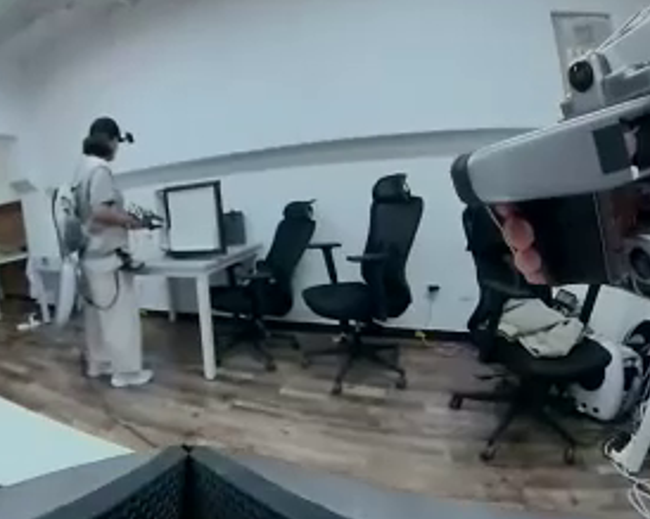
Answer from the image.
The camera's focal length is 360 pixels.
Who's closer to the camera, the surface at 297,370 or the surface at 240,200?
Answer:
surface at 297,370
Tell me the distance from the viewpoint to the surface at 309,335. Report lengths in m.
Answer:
2.89
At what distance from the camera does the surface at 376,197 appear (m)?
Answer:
2.43
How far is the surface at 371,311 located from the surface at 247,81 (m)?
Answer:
1.87
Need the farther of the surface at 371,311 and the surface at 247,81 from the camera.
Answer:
surface at 247,81
